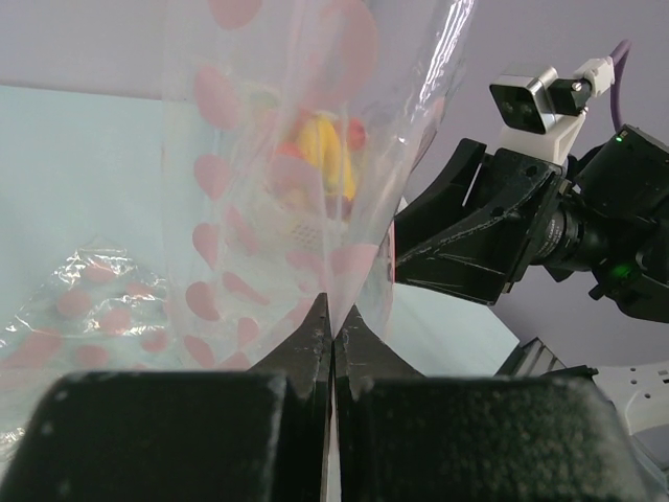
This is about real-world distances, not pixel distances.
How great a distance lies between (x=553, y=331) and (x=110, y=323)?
0.723 metres

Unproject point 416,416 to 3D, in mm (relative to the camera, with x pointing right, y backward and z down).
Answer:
(7, -33, 14)

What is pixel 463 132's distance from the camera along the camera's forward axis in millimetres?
768

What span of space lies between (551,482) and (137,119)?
692mm

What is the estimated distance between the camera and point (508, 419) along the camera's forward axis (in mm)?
33

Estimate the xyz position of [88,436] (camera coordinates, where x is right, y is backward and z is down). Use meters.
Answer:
(-0.020, -0.033, 0.015)

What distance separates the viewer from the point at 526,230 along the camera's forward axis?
0.821 ft

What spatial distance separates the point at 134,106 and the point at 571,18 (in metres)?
0.686

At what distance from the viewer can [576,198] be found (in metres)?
0.313

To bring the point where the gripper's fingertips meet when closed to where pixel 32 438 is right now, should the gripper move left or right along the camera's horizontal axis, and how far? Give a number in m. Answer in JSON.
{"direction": "left", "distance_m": 0.022}

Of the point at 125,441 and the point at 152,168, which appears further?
the point at 152,168

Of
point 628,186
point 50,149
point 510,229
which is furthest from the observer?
point 50,149

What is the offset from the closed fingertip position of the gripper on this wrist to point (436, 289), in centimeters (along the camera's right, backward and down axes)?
(6.8, -11.6, 0.9)

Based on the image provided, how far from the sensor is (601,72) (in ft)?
0.800

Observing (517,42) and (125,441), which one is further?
(517,42)

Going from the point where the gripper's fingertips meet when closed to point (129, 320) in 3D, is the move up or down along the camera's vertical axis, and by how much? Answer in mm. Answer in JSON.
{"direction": "down", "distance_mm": 51}

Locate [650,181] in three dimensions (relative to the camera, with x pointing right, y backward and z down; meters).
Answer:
(0.225, -0.288, -0.046)

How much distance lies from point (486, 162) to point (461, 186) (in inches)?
0.95

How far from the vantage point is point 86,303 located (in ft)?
1.226

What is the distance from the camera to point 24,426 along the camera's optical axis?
287mm

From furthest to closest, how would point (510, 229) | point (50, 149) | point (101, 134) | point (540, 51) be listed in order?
point (540, 51)
point (101, 134)
point (50, 149)
point (510, 229)

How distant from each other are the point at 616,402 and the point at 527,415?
1.650 feet

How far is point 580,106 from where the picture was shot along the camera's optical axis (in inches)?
9.81

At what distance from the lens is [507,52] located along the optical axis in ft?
2.281

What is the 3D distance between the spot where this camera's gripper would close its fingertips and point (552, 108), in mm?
208

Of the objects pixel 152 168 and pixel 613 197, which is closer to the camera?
pixel 613 197
